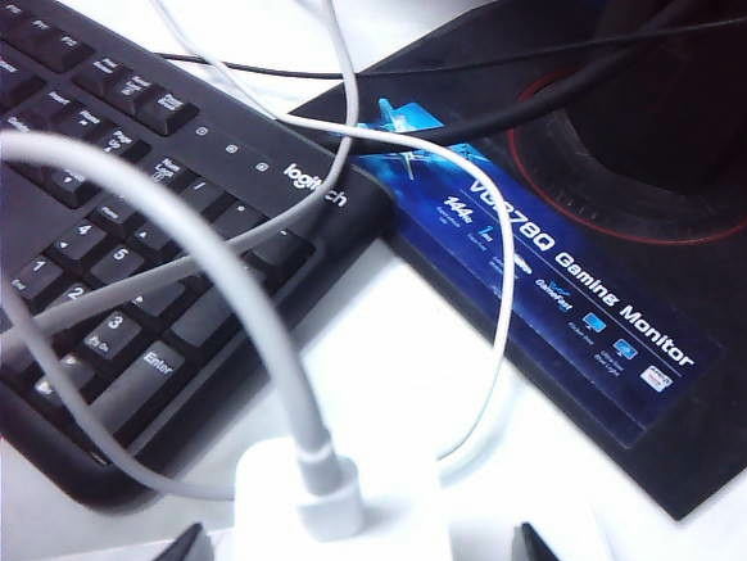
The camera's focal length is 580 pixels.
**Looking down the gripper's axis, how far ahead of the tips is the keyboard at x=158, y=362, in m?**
0.081

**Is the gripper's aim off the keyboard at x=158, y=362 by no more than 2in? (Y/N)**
N.

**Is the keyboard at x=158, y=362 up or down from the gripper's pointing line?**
down

